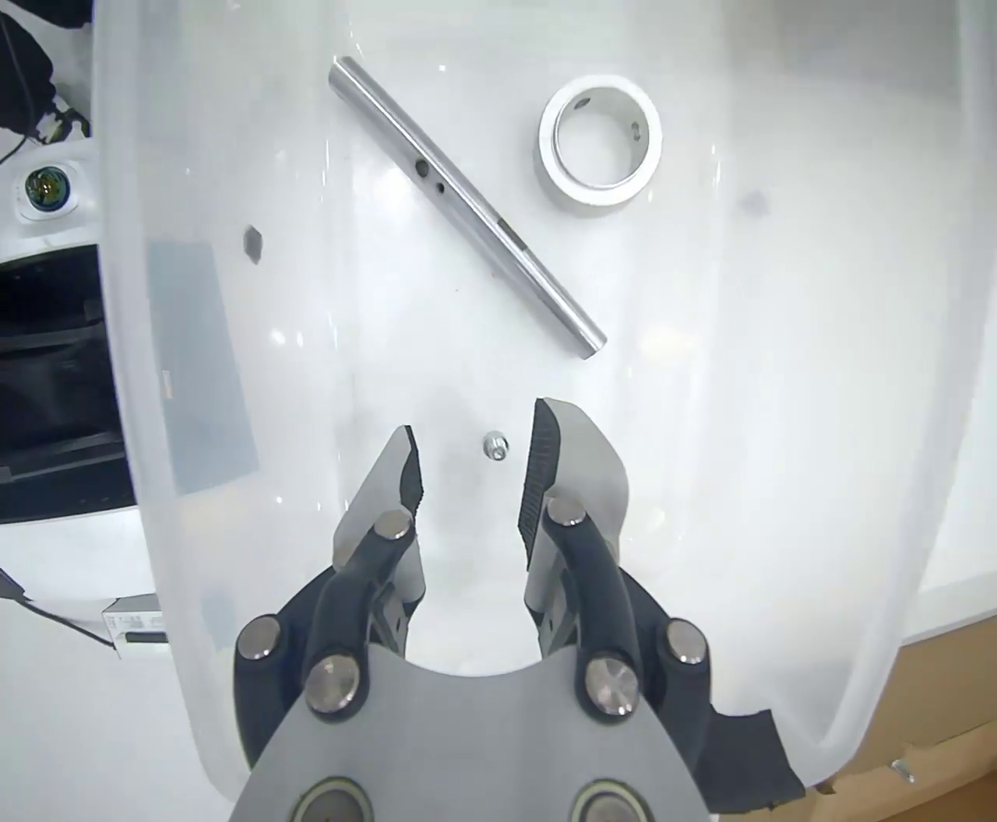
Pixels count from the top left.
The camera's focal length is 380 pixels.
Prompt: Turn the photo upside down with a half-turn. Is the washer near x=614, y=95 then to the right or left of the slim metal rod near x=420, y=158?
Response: Left

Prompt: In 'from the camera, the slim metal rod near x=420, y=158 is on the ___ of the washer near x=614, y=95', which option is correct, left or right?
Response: Left

